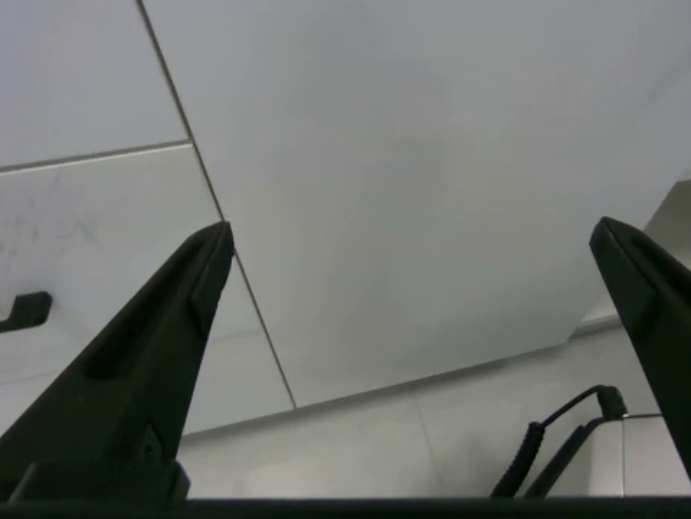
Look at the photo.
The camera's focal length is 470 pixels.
How far is it from the shut white cabinet door near [428, 173] over to the spot at [187, 143]? -> about 16.0 cm
Tell me the distance from the viewpoint to the shut white cabinet door near [428, 173]. -> about 33.9 cm
Report the depth value at the spot at [377, 25]. -> about 24.9 cm
How far apart, point to point, are the spot at [208, 401] and the spot at [160, 343]? -> about 49.1 cm
Compare the depth of the spot at [215, 463] and the spot at [187, 143]. Which is farther? -> the spot at [215, 463]
